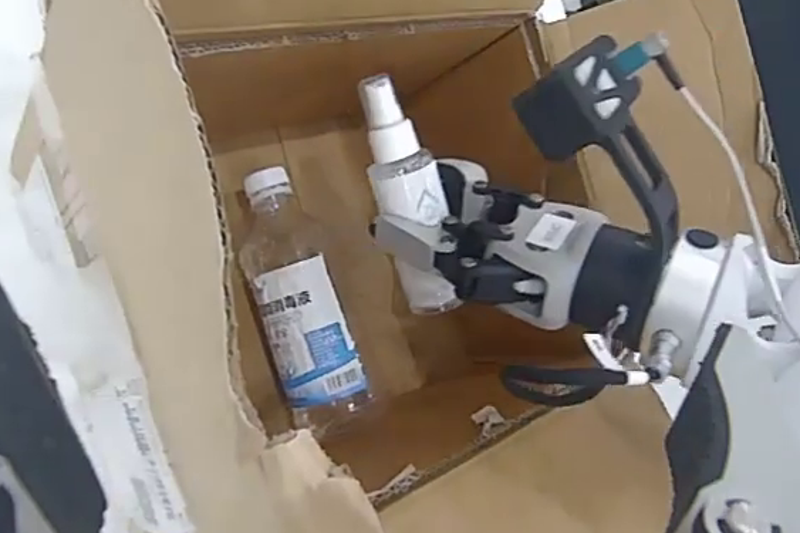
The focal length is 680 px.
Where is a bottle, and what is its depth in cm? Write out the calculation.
Location: (316, 356)
Endpoints: (257, 171), (340, 420)
Apparent size = √((340 - 257)² + (420 - 171)²) = 262 px
True size ≈ 17.4 cm
Depth = focal length × true size / apparent size = 680 × 17.4 / 262 = 45.2 cm
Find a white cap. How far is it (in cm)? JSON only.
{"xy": [272, 179], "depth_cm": 45.1}
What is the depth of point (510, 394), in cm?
42.5
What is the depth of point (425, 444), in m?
0.39
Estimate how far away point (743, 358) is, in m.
0.11
